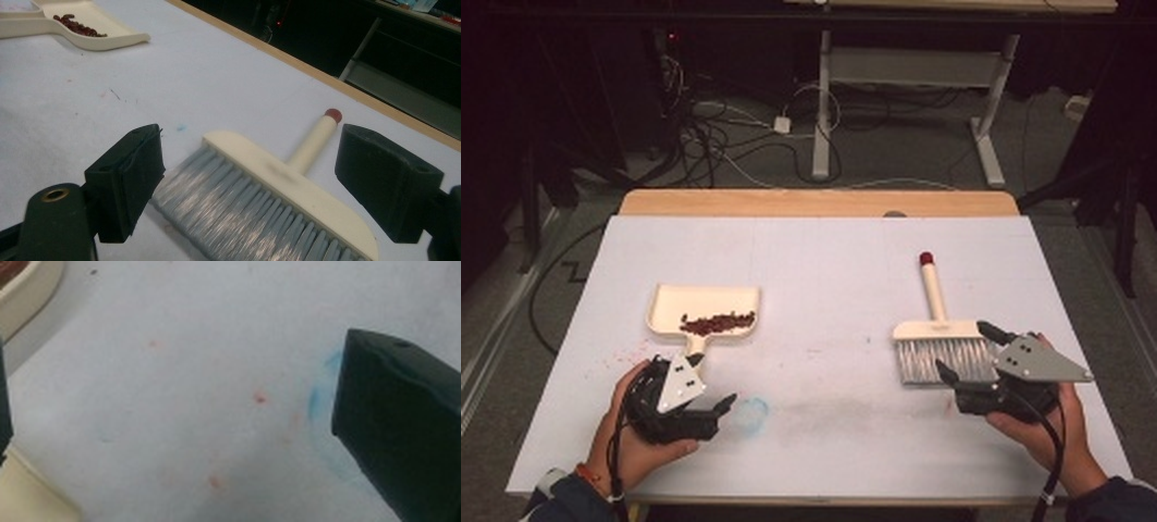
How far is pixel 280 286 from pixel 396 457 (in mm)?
92

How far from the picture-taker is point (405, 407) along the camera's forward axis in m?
0.092

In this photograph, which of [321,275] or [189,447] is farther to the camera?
[321,275]

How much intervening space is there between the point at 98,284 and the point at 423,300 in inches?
4.37

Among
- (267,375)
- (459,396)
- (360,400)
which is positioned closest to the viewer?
(459,396)

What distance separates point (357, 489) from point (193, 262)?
0.099 meters

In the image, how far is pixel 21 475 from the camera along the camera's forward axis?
0.481 feet

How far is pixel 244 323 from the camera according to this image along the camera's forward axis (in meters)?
0.167

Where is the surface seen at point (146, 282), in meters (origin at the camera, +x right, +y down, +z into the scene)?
(-0.031, -0.040, 0.181)

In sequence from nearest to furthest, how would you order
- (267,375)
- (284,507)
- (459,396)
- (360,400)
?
(459,396) < (360,400) < (284,507) < (267,375)

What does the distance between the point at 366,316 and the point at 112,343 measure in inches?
3.29

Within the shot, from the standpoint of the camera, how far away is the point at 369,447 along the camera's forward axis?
0.340 feet

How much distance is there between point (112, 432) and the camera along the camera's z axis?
0.151m

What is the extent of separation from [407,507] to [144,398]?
8.8cm

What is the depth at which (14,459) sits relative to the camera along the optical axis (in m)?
0.149

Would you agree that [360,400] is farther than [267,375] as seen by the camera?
No

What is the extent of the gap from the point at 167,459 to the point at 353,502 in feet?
0.171

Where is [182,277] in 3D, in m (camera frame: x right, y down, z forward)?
(-0.018, -0.041, 0.180)

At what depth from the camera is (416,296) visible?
0.166 meters

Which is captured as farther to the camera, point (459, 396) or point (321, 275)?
point (321, 275)

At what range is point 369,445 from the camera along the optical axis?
104 mm

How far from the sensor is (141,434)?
0.493 feet

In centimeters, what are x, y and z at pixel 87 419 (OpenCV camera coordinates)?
(-4.6, 0.9, 15.5)
